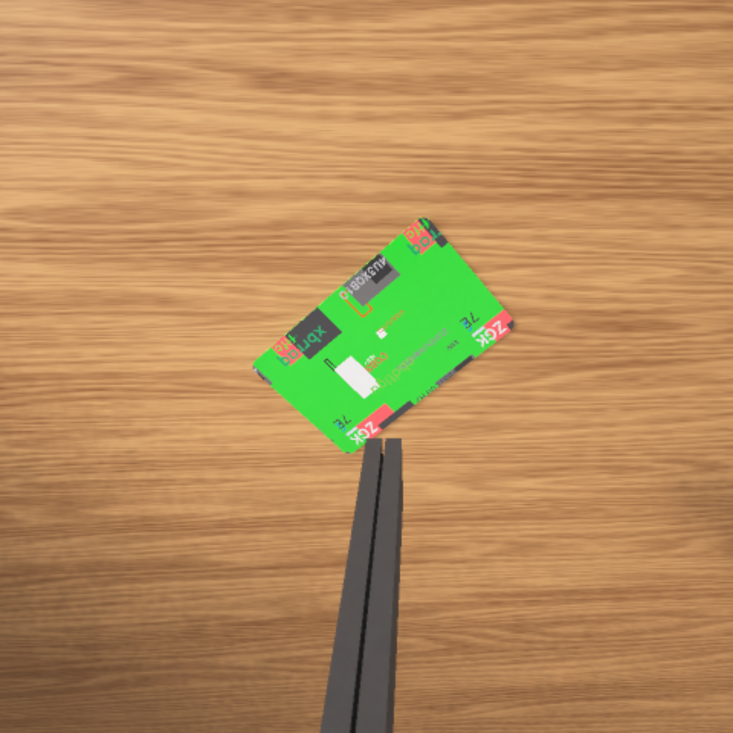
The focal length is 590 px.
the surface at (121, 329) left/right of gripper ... left
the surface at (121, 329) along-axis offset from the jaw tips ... 3.2 inches
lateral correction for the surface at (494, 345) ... 1.4 inches to the right
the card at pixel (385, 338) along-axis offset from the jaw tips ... 3.4 inches
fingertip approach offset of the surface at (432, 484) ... 3.5 inches
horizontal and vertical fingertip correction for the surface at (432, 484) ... 0.5 inches to the right / 2.7 inches down
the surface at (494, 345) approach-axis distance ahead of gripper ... 3.5 inches
